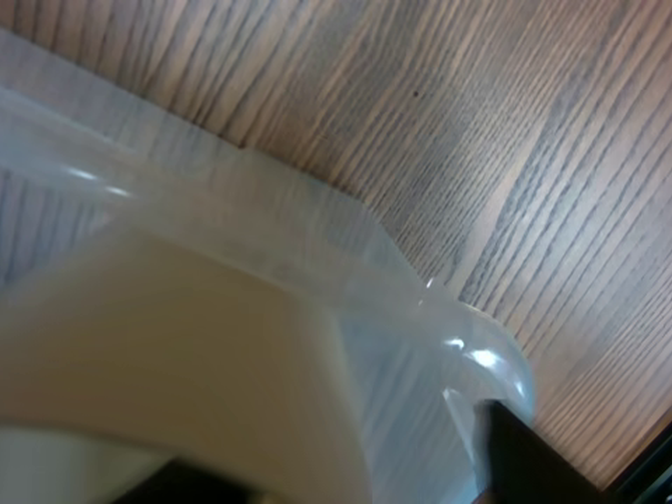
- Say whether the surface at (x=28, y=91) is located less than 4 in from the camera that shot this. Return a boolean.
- False
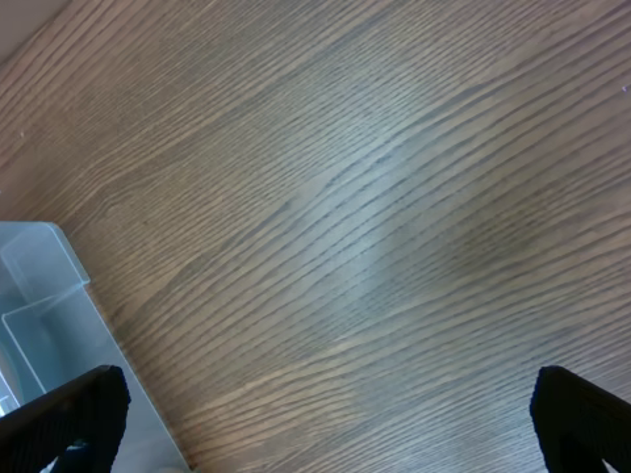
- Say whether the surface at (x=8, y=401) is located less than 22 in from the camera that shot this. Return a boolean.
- True
